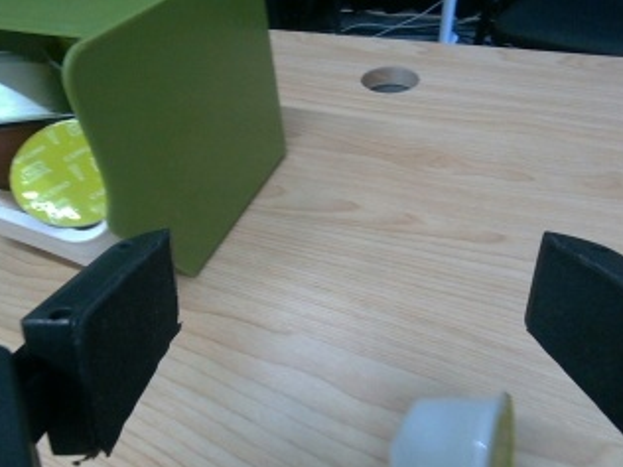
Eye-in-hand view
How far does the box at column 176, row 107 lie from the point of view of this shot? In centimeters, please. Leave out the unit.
18.7
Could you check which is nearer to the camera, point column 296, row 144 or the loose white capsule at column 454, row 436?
loose white capsule at column 454, row 436
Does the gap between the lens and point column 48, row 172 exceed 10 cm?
Yes.
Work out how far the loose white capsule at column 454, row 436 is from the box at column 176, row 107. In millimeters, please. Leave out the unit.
165
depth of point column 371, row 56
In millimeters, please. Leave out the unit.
408
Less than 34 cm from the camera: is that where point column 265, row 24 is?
Yes.
